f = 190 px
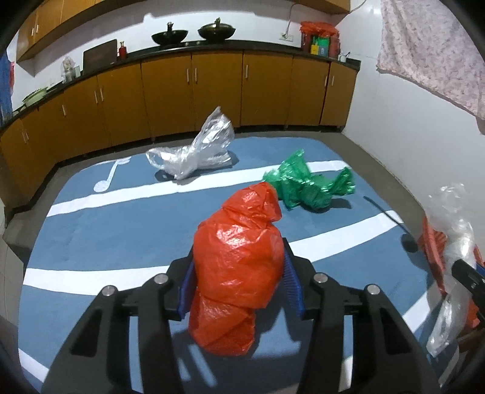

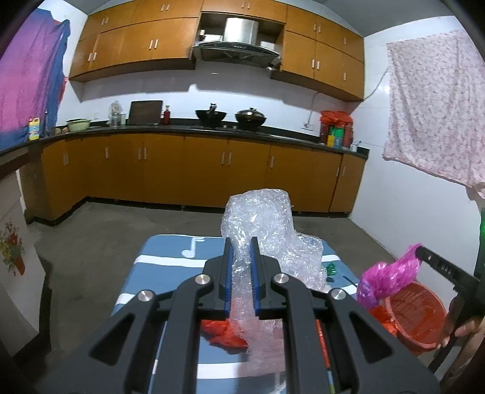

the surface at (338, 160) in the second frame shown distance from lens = 65.8 inches
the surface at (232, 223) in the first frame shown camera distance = 3.9 inches
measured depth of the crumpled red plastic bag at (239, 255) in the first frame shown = 3.4 inches
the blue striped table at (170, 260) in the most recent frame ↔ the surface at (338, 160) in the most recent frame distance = 70.6 inches
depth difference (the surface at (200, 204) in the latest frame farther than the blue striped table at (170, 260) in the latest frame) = 50.4 inches
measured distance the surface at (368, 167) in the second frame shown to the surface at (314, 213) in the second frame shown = 32.4 inches
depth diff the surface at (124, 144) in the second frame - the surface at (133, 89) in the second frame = -10.2 inches
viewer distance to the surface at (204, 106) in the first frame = 50.1 inches
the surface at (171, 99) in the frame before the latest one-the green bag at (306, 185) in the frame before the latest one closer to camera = the green bag at (306, 185) in the frame before the latest one
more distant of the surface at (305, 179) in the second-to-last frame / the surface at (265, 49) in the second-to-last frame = the surface at (265, 49) in the second-to-last frame
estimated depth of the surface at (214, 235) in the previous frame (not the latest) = 3.7 inches
